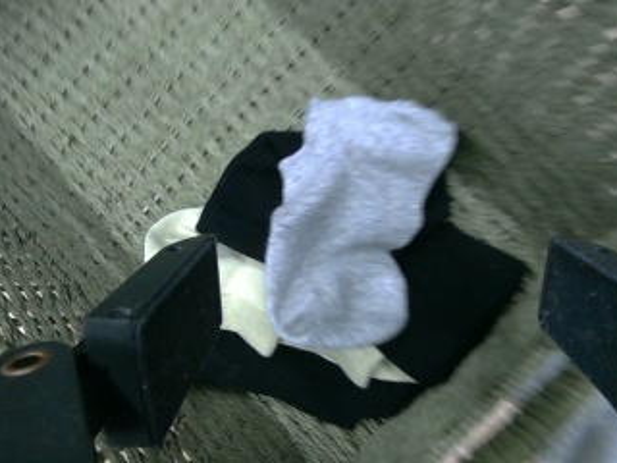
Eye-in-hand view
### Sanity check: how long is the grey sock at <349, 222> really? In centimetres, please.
close to 11 centimetres

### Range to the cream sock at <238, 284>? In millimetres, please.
Around 215 millimetres.

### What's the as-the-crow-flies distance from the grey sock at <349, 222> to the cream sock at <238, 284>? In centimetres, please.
My estimate is 7 centimetres.

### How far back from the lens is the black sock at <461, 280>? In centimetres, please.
It's about 20 centimetres away.

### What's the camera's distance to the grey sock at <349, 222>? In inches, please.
I'd estimate 7 inches.

